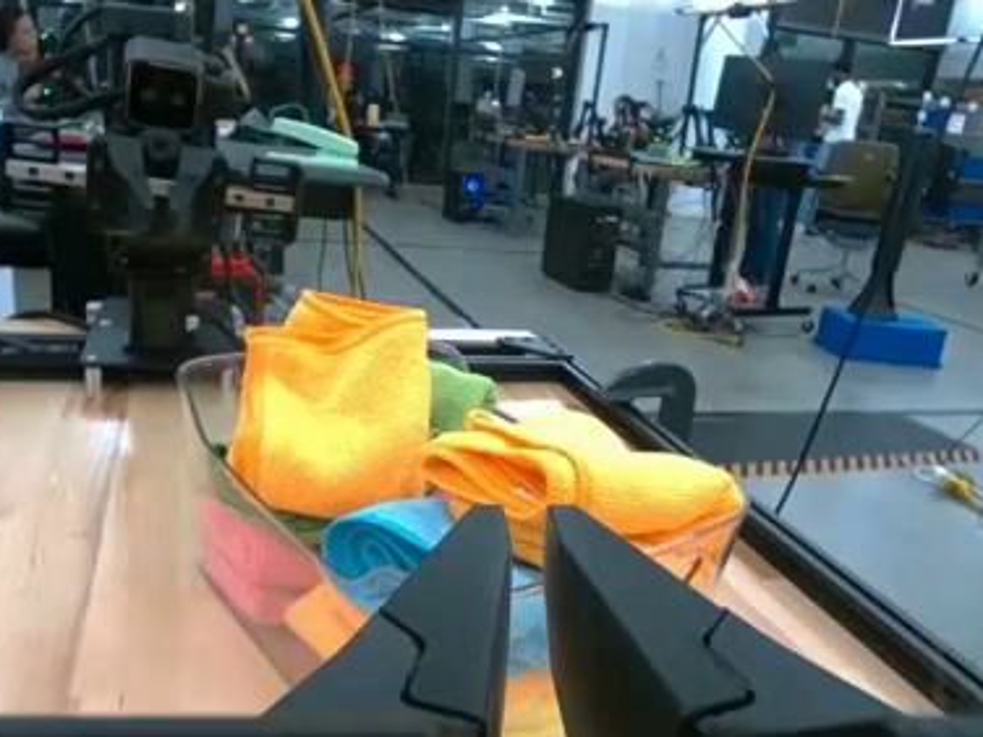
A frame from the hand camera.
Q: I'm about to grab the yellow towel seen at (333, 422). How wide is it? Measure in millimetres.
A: 85 millimetres.
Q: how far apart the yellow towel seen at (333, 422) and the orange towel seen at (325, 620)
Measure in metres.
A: 0.088 metres.
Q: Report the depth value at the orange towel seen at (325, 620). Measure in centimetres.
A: 33.7 centimetres.
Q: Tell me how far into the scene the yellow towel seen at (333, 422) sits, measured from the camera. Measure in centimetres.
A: 37.9 centimetres.
